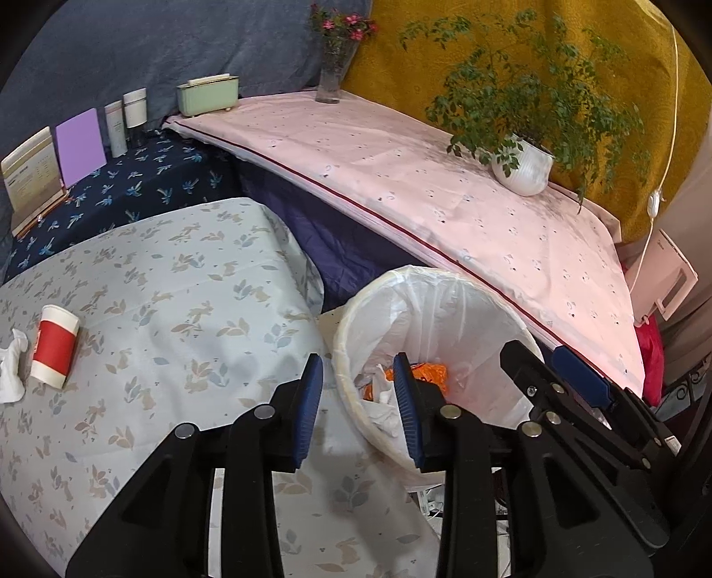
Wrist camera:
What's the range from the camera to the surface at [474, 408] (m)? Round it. Approximately 0.36m.
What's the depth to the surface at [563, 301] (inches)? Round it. Approximately 13in.
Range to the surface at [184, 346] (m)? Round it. Approximately 0.22m.
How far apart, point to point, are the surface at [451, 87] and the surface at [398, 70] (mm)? Approximately 448mm.
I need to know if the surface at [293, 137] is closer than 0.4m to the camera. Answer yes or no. No.
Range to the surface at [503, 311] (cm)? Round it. Approximately 32cm.
